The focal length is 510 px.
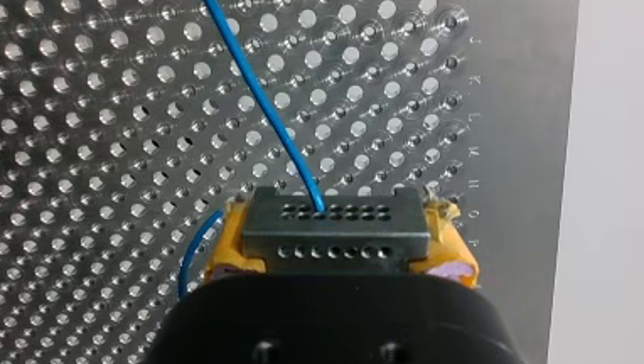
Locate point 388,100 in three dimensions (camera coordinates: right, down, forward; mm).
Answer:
(40, -49, 302)

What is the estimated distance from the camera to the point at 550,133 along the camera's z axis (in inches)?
11.81

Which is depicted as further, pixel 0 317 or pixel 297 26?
pixel 0 317

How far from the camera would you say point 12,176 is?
31.7cm

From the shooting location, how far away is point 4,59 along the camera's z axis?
0.937 ft

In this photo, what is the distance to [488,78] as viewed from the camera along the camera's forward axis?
0.29 meters

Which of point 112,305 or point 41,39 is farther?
point 112,305

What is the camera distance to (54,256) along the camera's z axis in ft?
1.12

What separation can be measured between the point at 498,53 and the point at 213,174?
0.18 metres

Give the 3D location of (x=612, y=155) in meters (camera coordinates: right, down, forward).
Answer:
(0.215, -0.019, 0.372)

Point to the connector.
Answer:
(332, 231)

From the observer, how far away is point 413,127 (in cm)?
30.7

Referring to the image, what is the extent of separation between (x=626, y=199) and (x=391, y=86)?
0.742ft

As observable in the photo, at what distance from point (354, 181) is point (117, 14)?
165 millimetres

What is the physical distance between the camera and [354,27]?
287 mm

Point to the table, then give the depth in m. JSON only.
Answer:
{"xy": [86, 152], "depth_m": 0.307}

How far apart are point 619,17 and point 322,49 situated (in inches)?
7.50

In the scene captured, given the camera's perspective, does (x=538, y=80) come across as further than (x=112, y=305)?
No

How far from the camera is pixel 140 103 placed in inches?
11.61
